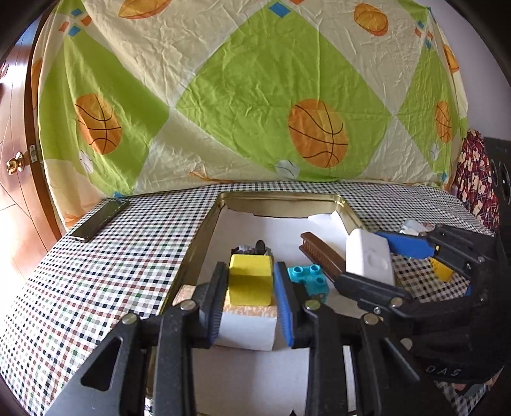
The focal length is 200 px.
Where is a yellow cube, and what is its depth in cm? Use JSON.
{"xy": [249, 278], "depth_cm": 11.7}
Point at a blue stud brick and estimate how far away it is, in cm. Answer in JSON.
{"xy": [308, 278], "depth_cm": 15.7}
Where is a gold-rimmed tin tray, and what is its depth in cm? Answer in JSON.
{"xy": [281, 196], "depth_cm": 30.4}
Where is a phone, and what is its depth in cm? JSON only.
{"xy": [100, 219], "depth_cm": 32.4}
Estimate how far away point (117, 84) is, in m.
0.28
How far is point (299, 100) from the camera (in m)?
0.35
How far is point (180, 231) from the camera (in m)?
0.30
